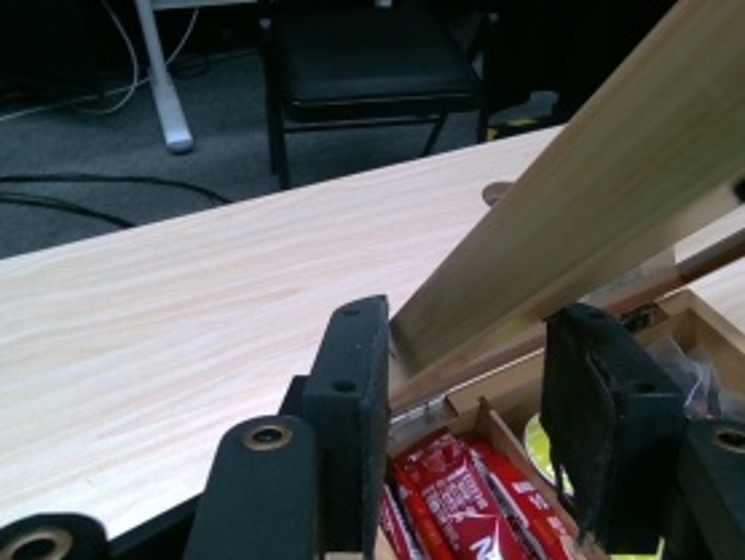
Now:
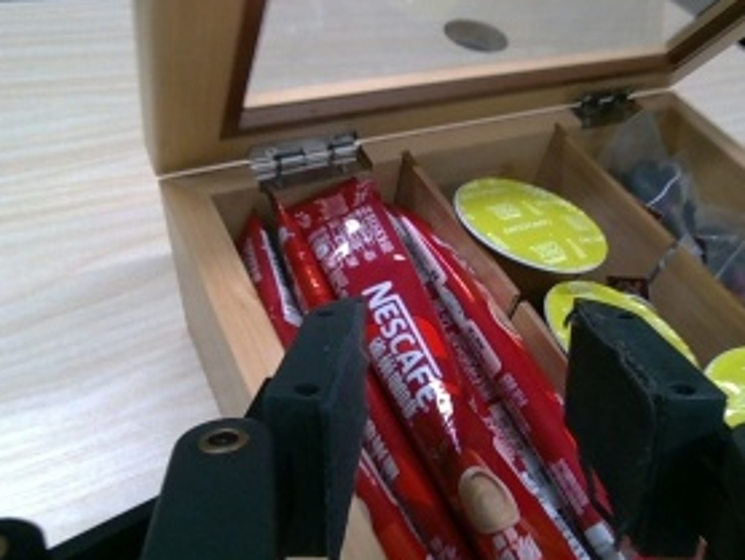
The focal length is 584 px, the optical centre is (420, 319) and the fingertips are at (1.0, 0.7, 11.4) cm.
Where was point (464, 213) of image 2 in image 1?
[533, 454]
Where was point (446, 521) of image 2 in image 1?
out of view
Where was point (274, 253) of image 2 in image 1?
[398, 507]
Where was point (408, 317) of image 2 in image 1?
out of view
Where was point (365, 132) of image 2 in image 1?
[450, 384]
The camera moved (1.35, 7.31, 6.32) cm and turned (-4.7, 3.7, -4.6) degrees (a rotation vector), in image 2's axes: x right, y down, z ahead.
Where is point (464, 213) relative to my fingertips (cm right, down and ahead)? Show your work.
In image 1: (533, 454)
Lens distortion: small
Without the rotation = (533, 454) rotated by (4.7, -3.7, 4.6) degrees = (484, 410)
Disparity in y = 410 − 213 = 197 px
Pixels from centre = 410 − 319 = 91 px
Depth = (focal length × move down − pixels from centre × move ahead) / disparity = (584 × 7.31 − 91 × 6.32) / 197 = (4269.04 − 575.12) / 197 = 3693.92 / 197 = 18.8 cm
Right of the camera = (x − centre x) × depth / focal length = (464 − 420) × 18.8 / 584 = 1.4 cm
Down from the camera = (y − centre y) × depth / focal length = (213 − 319) × 18.8 / 584 = -3.4 cm
From the fingertips = (right, down, depth) − fingertips = (1.4, -3.4, 18.8) − (1.0, 0.7, 11.4) = (0.4, -4.1, 7.4) cm
Would closing now pinch that exact spot? no
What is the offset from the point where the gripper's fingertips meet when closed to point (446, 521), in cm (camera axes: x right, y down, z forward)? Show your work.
In image 1: out of view, so can't triangulate
Estimated depth ≈ 12.9 cm
Right of the camera = (x − centre x) × depth / focal length = (446 − 420) × 12.9 / 584 = 0.6 cm
Down from the camera = (y − centre y) × depth / focal length = (521 − 319) × 12.9 / 584 = 4.5 cm
From the fingertips = (right, down, depth) − fingertips = (0.6, 4.5, 12.9) − (1.0, 0.7, 11.4) = (-0.4, 3.8, 1.5) cm
Would closing now pinch that exact spot? no
